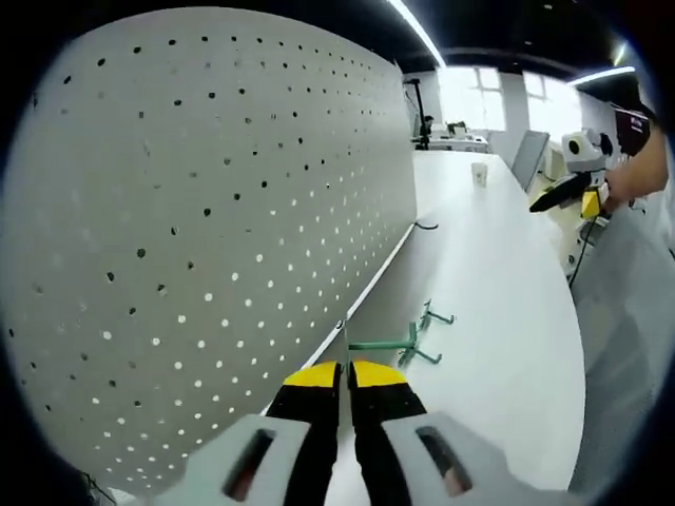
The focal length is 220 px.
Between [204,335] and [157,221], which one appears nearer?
[157,221]

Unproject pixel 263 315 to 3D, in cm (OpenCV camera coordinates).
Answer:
(-6.7, 4.9, 17.8)

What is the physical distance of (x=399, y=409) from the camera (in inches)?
2.41

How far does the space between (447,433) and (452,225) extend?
512 millimetres

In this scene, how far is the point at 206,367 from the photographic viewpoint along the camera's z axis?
133 millimetres

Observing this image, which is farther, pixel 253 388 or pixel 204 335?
pixel 253 388

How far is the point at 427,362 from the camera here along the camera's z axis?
22.2 centimetres

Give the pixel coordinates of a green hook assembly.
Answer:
(413, 339)

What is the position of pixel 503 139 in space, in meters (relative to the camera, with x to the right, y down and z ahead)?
(3.889, -2.837, 3.713)

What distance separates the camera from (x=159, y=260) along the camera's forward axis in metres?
0.101

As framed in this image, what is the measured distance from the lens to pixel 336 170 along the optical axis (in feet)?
0.757

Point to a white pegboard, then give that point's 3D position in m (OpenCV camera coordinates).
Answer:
(212, 211), at (-0.085, -0.031, 0.127)

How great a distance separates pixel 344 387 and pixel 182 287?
0.186m

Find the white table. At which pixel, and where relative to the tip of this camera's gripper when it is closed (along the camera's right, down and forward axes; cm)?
(496, 295), offset (23.7, 0.6, 15.0)

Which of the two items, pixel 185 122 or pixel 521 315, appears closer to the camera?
pixel 185 122

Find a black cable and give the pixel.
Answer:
(428,228)

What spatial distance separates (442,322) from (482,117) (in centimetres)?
591.4

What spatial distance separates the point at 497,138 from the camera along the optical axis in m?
3.788

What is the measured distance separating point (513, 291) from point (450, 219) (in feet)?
0.911

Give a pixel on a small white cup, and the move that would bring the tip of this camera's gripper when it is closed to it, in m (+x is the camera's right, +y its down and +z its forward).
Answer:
(481, 173), offset (0.538, -0.374, 0.561)

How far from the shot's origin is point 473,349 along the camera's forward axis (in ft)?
0.711

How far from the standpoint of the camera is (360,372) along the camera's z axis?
9.1 centimetres
